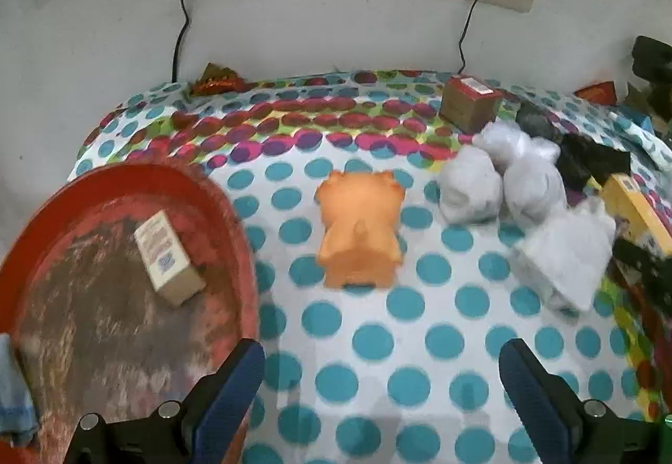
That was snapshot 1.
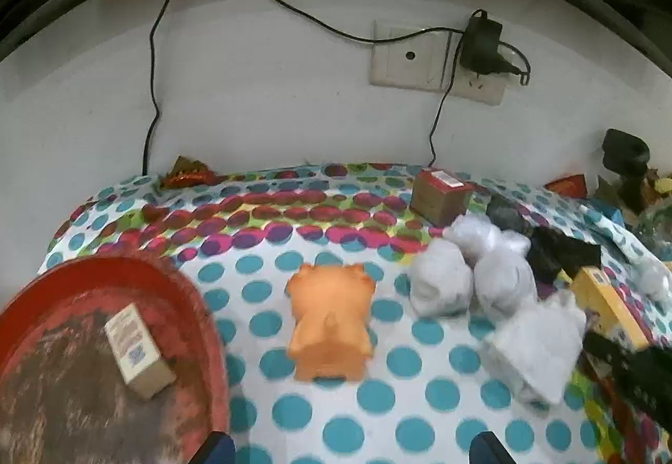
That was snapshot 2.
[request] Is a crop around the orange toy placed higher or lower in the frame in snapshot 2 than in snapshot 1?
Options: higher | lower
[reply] lower
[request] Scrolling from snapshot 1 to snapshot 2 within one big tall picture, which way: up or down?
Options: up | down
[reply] up
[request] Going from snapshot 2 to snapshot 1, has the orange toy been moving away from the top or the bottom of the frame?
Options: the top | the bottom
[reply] the bottom
